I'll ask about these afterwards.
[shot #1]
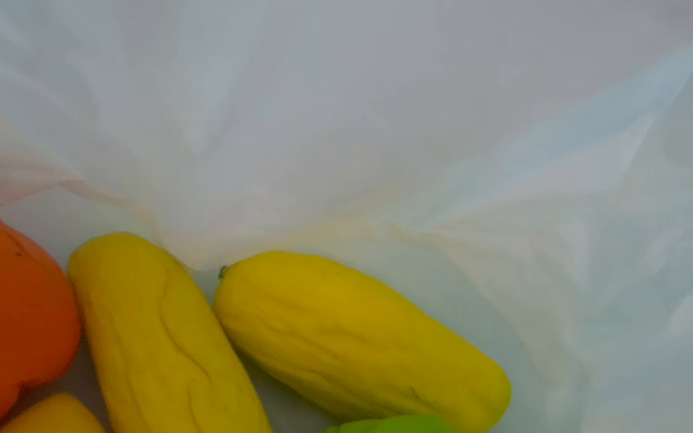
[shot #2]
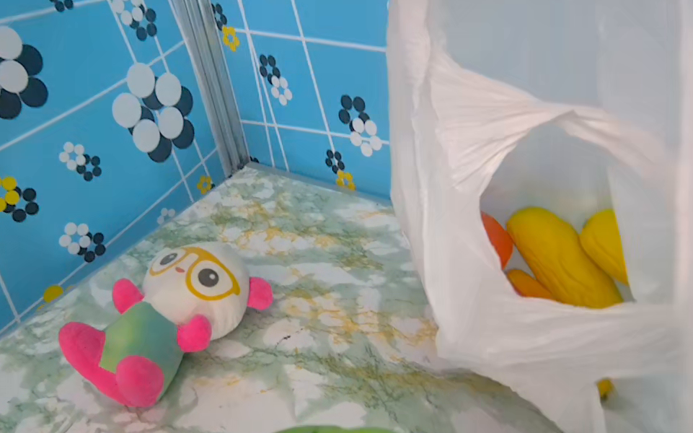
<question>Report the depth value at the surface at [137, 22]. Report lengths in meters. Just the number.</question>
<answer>0.705</answer>
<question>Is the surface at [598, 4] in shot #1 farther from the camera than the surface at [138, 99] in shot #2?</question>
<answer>No</answer>
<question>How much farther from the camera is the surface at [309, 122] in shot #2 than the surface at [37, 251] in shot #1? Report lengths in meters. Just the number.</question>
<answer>0.593</answer>
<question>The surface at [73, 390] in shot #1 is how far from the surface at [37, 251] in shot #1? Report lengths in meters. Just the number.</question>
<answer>0.050</answer>
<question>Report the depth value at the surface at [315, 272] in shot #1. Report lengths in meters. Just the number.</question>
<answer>0.194</answer>
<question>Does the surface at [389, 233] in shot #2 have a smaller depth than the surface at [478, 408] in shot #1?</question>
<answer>No</answer>
